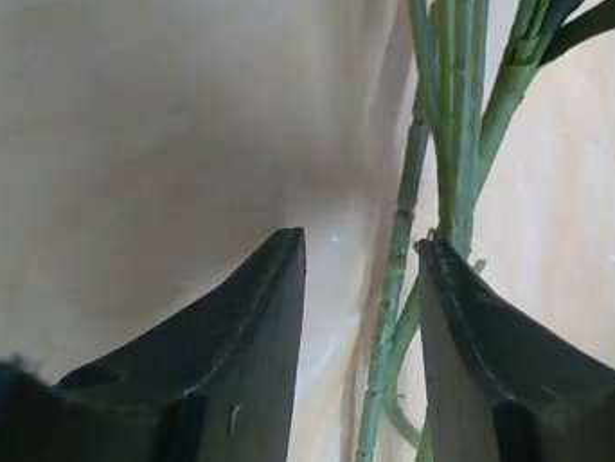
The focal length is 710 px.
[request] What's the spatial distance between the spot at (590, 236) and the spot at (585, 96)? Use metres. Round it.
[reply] 0.06
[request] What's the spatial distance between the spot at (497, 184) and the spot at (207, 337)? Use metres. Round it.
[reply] 0.13
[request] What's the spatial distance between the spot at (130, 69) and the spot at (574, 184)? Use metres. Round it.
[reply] 0.16
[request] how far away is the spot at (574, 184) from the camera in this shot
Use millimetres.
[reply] 223
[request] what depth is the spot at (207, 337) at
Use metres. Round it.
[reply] 0.09
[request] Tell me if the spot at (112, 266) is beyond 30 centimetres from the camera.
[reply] no
